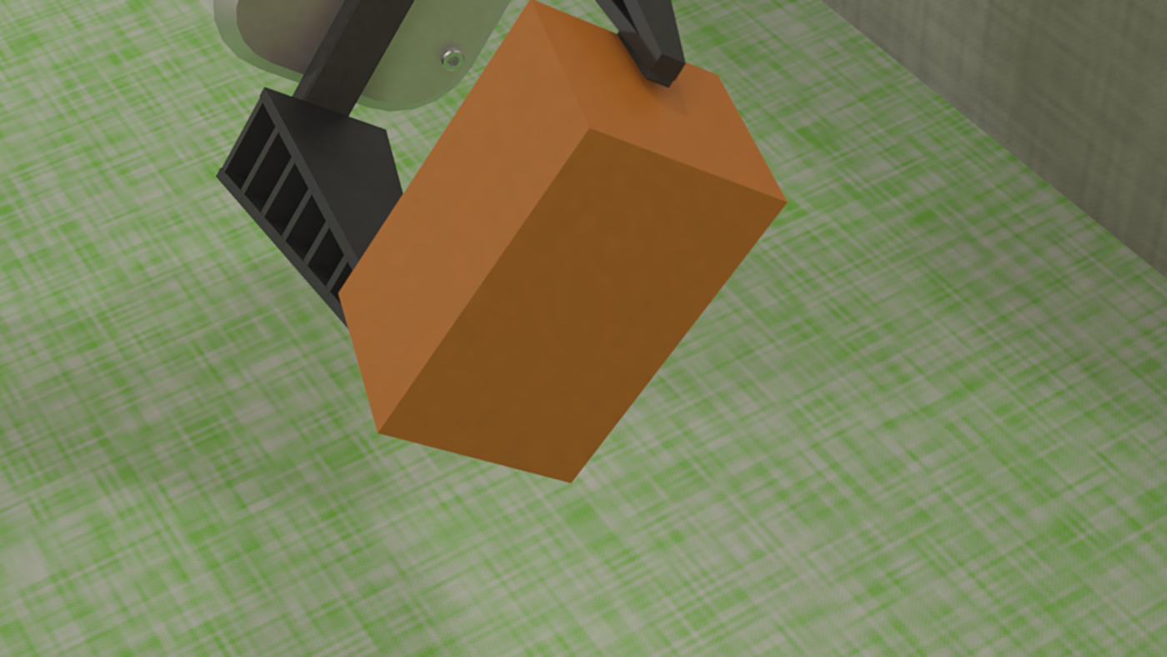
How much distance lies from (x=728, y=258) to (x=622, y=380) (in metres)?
0.028

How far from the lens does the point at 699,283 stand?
32.5 centimetres

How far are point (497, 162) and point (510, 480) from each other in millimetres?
259

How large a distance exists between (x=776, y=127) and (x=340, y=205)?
30.7cm

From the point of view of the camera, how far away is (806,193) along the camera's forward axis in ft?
2.131

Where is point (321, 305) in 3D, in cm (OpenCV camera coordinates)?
(-7.9, -0.7, 62.0)

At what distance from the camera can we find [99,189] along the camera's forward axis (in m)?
0.662

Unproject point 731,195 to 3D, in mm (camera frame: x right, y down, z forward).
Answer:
(23, -20, 314)

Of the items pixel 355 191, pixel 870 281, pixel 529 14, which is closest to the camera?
pixel 529 14

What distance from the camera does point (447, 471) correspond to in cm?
57.1

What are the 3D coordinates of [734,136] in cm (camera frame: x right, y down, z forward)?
(2.4, -3.1, 32.7)

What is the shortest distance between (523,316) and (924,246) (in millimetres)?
332

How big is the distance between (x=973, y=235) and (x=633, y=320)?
0.328 metres

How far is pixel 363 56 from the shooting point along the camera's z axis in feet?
1.373

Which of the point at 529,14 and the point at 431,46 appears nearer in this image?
the point at 529,14

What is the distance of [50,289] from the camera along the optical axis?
62.9 cm

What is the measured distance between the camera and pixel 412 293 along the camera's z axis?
1.083 ft

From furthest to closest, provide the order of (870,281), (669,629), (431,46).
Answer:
(870,281) → (669,629) → (431,46)

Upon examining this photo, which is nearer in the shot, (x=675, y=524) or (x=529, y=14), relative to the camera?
(x=529, y=14)

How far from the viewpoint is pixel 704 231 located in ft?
1.042

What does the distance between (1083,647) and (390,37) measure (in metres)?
0.241

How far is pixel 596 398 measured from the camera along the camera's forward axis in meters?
0.336
